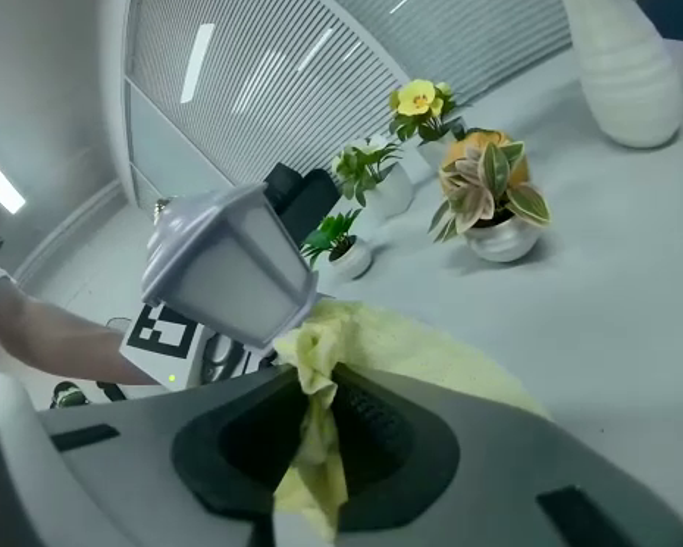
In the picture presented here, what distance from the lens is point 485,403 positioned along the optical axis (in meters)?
0.06

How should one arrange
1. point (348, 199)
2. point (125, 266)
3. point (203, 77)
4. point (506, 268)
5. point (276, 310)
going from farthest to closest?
point (125, 266), point (203, 77), point (348, 199), point (506, 268), point (276, 310)

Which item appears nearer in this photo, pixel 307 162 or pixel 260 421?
pixel 260 421

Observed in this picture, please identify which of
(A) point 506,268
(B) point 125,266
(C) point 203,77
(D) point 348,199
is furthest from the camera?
(B) point 125,266

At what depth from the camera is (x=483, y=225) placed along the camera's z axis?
0.484 ft

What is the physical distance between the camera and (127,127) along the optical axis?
1174 mm

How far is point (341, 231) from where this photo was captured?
0.917ft

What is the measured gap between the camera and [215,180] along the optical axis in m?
1.29

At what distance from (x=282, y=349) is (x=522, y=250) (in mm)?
175

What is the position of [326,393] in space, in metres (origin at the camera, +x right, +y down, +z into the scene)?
(-0.006, 0.057, 0.100)

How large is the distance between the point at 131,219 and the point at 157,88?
2.44 m

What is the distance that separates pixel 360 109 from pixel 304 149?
314 mm

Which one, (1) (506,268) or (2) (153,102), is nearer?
(1) (506,268)

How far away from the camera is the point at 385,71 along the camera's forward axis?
54.9 centimetres

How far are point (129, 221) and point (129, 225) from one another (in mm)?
74

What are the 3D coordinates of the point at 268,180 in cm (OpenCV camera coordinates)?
(-34.2, -43.9, 94.9)

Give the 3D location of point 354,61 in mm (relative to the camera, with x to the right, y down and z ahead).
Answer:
(62, -693, 549)

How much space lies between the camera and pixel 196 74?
71.2cm

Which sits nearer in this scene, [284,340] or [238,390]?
[238,390]

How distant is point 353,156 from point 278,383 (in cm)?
32.1

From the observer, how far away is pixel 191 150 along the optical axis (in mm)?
1149

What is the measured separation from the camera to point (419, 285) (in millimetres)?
223

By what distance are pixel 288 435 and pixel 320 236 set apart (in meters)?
0.24
